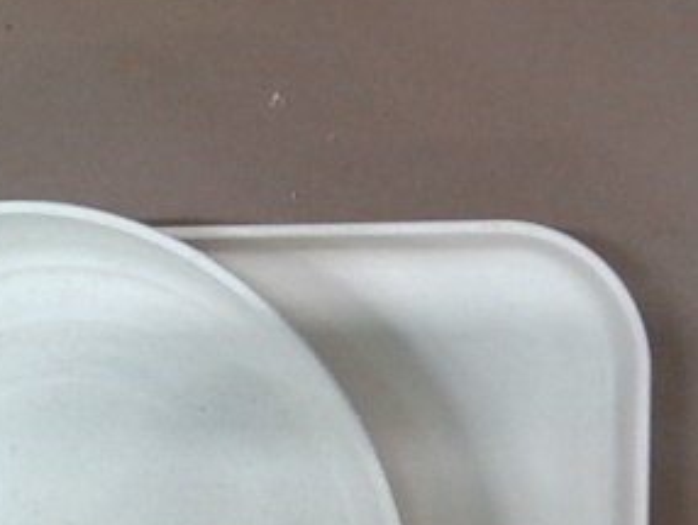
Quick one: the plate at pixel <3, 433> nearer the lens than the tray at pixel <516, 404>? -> No.
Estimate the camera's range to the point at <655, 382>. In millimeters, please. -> Approximately 217 mm.
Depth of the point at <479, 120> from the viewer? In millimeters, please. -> Approximately 237 mm.
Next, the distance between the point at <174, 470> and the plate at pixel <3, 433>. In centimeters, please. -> Approximately 5.0 cm.
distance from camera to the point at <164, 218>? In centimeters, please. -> Approximately 26.1 cm.
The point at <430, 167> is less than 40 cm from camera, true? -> Yes.
